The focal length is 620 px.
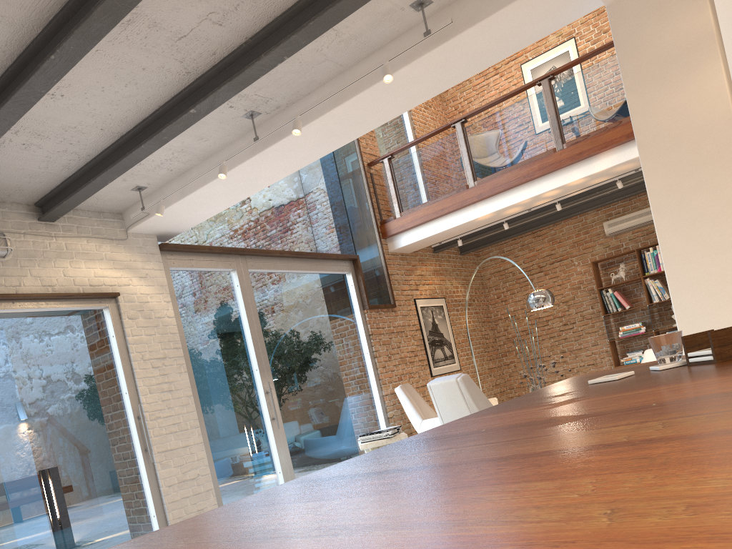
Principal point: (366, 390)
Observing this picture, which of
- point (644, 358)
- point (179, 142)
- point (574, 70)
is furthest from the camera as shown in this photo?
point (574, 70)

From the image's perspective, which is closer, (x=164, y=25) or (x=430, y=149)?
(x=164, y=25)

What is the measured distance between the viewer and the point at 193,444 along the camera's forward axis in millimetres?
5680

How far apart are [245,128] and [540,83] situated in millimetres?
4412

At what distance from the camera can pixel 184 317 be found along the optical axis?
5.97m

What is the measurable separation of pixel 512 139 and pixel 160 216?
448 cm

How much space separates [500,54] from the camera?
12.5 feet

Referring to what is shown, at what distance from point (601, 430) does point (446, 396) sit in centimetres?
441

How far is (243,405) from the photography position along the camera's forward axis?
636 cm

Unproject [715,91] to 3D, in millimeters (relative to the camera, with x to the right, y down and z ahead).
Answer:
(1719, -1471, 3067)

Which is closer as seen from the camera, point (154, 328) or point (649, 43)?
point (649, 43)

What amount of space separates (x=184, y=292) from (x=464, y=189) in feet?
12.9

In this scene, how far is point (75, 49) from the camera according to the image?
292 cm

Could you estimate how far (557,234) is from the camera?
10287mm

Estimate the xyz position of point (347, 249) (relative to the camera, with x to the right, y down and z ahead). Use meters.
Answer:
(-0.24, -1.87, 8.24)

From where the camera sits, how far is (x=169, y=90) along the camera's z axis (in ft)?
12.2

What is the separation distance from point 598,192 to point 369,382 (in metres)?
3.97

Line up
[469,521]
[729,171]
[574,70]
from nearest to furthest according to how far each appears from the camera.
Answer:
[469,521] < [729,171] < [574,70]

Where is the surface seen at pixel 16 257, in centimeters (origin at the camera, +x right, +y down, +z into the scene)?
(-265, -101, 472)

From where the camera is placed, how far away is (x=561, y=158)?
7199mm

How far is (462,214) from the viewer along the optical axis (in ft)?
26.7

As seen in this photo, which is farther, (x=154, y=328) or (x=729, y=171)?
(x=154, y=328)

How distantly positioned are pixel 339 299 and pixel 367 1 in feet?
16.2
